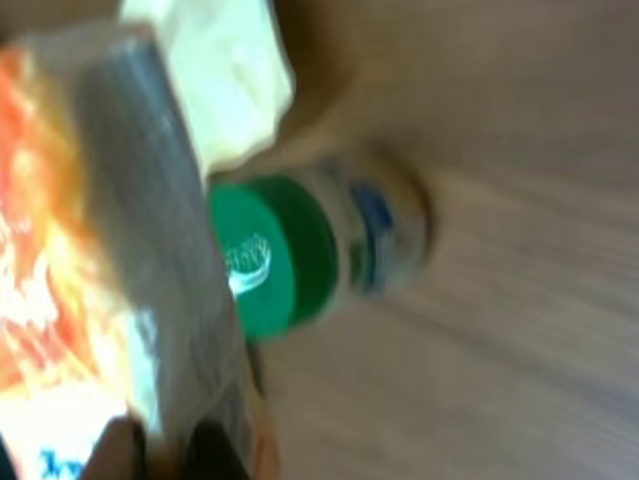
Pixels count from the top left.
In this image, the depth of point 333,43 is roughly 32.4 cm.
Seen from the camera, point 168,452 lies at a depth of 8.3 cm.
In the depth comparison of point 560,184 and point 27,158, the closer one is point 27,158.
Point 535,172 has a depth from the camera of 27.3 cm.
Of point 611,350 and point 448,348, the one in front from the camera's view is point 611,350.
